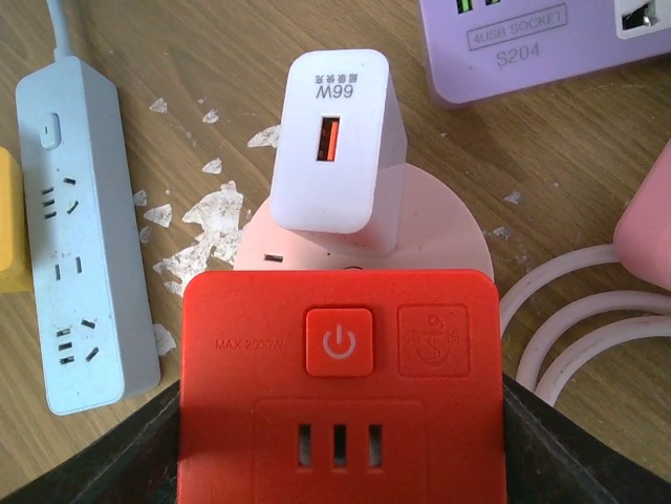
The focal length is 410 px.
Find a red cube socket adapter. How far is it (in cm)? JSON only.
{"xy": [341, 347], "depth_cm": 7.3}
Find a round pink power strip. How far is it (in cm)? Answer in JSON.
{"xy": [441, 231], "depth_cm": 14.7}
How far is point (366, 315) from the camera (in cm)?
7.4
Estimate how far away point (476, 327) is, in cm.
7.4
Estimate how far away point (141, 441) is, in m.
0.065
